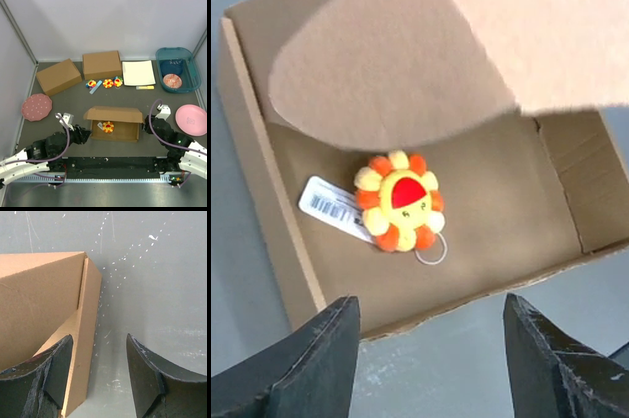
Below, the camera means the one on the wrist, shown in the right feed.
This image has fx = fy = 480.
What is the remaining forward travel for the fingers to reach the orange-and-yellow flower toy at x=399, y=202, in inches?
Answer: roughly 5.5 in
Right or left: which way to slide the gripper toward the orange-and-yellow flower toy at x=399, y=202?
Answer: left
